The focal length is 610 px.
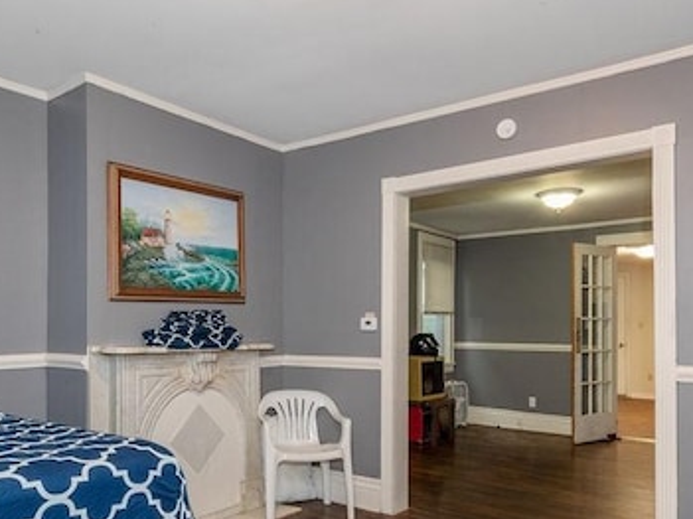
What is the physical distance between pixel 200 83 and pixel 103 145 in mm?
617

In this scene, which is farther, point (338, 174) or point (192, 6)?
point (338, 174)

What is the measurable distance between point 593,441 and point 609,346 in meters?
1.07

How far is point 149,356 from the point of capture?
10.6 ft

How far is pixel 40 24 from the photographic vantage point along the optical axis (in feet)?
8.78

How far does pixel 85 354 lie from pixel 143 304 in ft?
1.44

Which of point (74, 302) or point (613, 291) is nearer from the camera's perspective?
point (74, 302)

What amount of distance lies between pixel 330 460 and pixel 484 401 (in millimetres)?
4117

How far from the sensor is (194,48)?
2.95m

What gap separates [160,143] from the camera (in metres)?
3.56

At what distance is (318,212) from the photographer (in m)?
4.30

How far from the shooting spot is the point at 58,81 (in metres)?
3.27

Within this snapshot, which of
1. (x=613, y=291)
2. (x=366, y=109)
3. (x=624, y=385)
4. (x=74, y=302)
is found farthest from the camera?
(x=624, y=385)

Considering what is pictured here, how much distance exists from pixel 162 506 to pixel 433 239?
6.29 metres

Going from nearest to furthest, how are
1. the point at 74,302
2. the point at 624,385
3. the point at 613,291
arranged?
the point at 74,302
the point at 613,291
the point at 624,385

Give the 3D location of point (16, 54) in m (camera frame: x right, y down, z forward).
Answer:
(-1.60, -0.98, 2.93)

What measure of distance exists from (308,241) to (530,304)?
13.0 ft

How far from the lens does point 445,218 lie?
271 inches

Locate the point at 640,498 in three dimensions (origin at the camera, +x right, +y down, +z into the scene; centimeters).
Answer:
(200, 164, 420)

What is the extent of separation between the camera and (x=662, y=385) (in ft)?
9.88

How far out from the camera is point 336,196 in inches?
166

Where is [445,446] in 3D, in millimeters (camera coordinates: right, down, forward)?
(969, 1874, 6012)

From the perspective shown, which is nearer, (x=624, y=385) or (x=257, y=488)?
(x=257, y=488)
